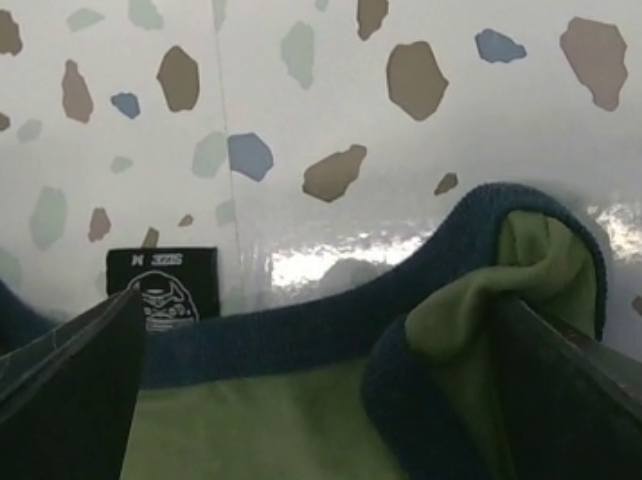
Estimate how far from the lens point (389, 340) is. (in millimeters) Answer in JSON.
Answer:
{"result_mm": 159}
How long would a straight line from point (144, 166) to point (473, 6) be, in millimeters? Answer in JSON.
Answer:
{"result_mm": 103}
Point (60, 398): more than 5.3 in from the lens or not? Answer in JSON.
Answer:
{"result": false}
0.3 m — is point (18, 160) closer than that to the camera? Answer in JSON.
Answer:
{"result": true}
